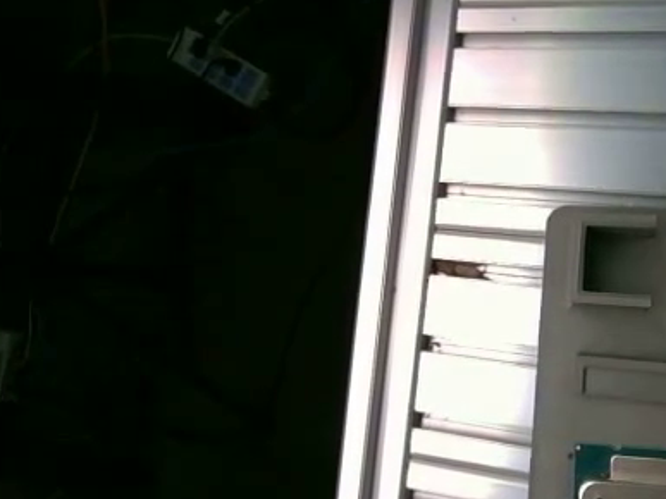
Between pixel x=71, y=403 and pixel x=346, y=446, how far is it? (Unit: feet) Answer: 3.7 feet.
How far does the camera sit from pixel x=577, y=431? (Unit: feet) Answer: 1.0 feet.
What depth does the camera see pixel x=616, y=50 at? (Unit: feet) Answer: 1.0 feet.
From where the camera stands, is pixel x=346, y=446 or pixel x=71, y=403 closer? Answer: Pixel x=346, y=446.
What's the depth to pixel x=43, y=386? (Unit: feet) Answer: 4.5 feet.
